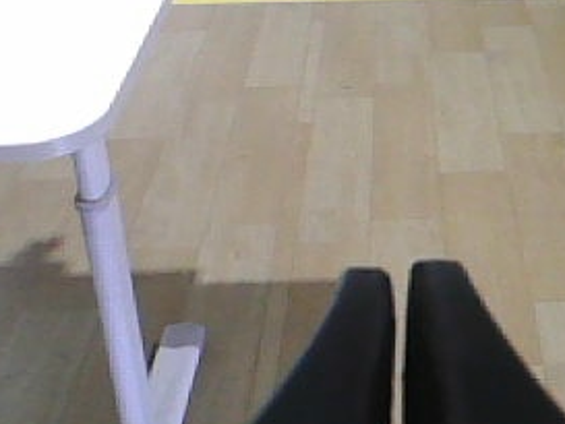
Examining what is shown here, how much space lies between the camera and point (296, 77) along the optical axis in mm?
2203

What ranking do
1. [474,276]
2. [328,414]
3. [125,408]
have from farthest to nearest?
[474,276], [125,408], [328,414]

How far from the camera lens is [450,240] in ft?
5.499

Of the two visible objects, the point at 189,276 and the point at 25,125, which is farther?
the point at 189,276

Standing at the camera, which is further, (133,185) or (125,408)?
(133,185)

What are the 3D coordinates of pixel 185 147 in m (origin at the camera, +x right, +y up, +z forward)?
(-0.184, 0.123, 1.991)

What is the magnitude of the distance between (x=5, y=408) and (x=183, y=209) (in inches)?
18.92

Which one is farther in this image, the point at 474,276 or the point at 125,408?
the point at 474,276

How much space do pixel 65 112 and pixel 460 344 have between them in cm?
70.8

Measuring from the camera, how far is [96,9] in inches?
36.19

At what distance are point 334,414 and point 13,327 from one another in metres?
1.563

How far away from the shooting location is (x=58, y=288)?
5.447 ft

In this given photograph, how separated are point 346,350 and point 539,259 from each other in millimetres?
1576

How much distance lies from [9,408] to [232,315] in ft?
1.064

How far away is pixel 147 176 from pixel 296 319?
500 millimetres

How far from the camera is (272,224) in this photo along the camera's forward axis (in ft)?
5.766

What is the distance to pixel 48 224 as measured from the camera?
1.805 meters

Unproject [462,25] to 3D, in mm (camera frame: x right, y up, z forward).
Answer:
(424, 437, 2366)

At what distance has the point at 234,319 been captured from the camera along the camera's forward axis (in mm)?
1568

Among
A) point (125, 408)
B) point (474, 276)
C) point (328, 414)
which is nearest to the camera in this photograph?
point (328, 414)

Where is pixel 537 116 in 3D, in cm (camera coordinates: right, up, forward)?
(50.3, 18.4, 198.3)

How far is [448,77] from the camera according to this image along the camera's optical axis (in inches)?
84.86

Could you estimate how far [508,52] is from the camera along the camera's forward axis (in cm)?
223.3
